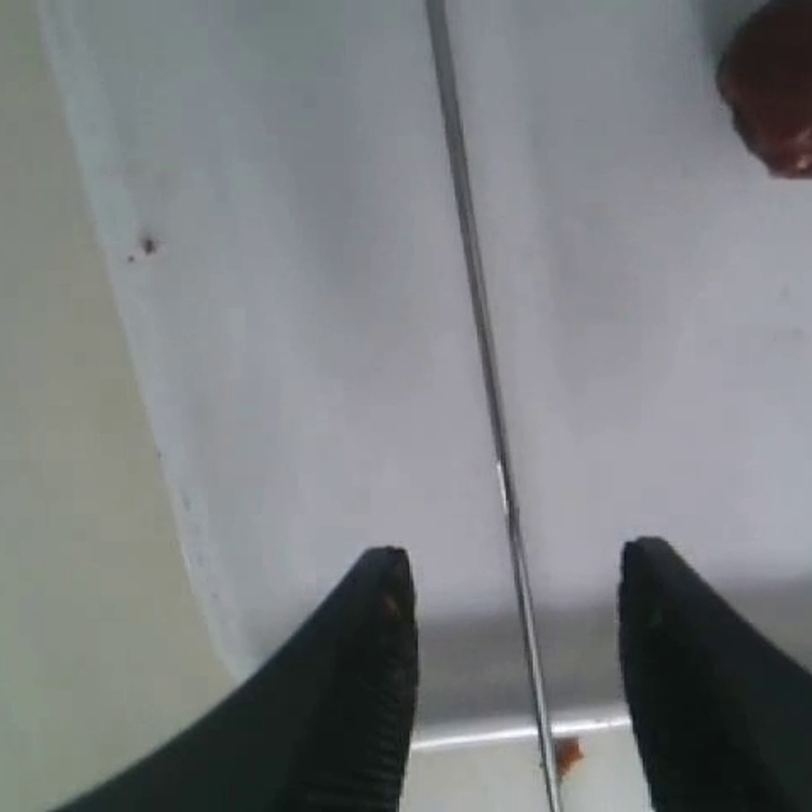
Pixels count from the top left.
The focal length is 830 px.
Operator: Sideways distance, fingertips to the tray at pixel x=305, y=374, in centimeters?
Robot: 3.4 centimeters left
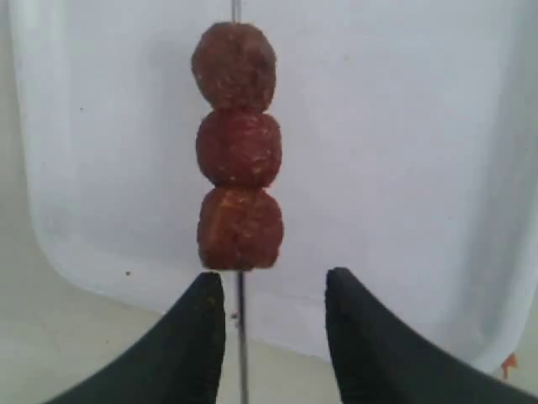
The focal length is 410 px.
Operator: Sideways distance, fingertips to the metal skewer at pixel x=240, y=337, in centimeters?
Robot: 1.2 centimeters left
